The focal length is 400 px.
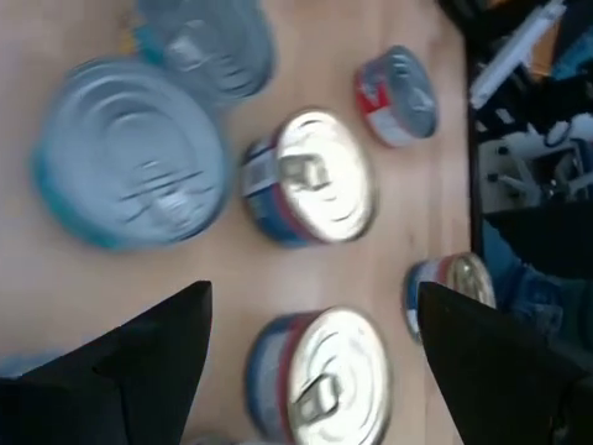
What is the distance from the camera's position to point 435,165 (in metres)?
0.43

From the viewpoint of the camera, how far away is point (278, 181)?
215 mm

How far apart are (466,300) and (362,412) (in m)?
0.16

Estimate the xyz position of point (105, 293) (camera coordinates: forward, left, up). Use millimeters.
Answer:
(177, 86, -32)

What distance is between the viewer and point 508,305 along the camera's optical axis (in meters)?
0.67

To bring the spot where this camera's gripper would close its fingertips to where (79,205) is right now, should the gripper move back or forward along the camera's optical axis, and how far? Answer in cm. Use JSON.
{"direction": "forward", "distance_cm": 3.7}

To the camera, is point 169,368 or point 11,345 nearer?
point 169,368

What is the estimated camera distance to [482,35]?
56.7 cm

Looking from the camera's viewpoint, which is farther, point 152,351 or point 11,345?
point 11,345

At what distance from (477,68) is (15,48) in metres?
0.56

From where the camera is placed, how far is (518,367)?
0.223 feet

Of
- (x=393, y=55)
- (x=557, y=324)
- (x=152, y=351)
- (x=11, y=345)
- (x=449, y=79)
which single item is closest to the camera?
(x=152, y=351)

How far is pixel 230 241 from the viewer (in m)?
0.23

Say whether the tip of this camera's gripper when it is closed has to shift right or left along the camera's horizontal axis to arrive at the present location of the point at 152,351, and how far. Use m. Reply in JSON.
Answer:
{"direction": "left", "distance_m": 0.030}

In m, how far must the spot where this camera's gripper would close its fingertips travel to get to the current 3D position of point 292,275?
0.15

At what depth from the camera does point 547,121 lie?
727 millimetres

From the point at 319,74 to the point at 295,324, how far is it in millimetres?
199

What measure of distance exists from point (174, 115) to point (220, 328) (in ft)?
0.37

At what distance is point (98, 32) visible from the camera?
7.69 inches

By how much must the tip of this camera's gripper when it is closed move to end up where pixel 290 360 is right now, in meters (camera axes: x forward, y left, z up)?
(0.088, 0.009, -0.048)

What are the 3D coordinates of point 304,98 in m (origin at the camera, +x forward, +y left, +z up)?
(0.298, -0.006, 0.092)

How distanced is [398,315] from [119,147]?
0.26 m

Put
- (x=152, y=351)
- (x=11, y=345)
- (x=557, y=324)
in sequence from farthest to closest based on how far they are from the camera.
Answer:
(x=557, y=324), (x=11, y=345), (x=152, y=351)

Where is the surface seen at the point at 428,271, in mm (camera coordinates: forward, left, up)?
(342, -111, -41)

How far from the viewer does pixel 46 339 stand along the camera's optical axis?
15.7cm

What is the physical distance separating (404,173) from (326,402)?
24.3 cm

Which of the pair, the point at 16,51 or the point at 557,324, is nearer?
the point at 16,51
